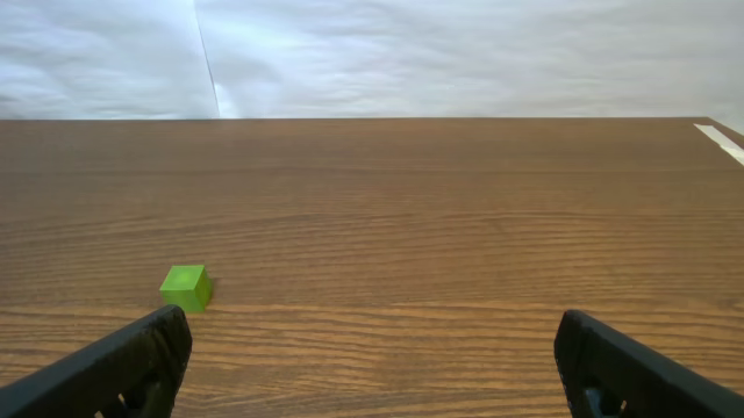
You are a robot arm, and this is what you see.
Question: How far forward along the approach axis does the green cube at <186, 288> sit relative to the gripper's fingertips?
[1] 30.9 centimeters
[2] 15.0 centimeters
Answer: 2

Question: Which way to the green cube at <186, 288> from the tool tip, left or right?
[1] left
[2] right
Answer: 1

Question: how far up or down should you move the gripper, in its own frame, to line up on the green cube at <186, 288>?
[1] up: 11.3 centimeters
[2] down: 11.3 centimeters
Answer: 2

